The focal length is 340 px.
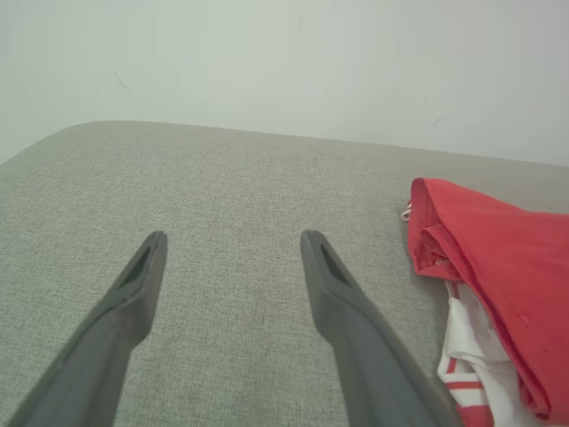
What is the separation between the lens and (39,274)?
0.21m

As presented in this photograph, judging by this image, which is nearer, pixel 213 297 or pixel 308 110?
pixel 213 297

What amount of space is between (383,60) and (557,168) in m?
0.30

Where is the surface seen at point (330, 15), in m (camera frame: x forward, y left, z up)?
(0.566, -0.073, 0.320)

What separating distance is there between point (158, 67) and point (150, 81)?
0.103 feet

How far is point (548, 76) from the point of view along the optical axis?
619 millimetres

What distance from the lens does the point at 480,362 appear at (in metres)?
0.19

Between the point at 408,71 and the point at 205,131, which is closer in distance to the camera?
the point at 205,131

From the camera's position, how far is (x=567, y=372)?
0.17 metres

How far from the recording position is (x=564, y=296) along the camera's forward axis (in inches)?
8.18

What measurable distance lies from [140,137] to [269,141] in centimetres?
16.8

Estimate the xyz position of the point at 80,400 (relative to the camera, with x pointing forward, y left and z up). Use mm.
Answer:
(53, 37, -34)

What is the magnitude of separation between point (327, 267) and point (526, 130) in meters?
0.73

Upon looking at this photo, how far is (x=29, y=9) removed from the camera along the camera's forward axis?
20.61 inches

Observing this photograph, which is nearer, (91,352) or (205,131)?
(91,352)

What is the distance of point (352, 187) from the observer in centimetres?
34.7

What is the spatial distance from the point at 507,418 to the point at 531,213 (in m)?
0.16

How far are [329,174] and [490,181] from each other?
7.27 inches

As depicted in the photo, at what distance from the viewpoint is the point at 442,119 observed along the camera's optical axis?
0.66 metres

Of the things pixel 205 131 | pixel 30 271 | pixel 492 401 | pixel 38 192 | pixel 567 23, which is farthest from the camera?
pixel 567 23

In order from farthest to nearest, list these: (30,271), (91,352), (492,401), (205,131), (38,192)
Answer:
(205,131)
(38,192)
(30,271)
(492,401)
(91,352)

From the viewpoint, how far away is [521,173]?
0.44 m

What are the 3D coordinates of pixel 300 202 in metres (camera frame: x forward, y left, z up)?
(0.309, -0.014, 0.010)
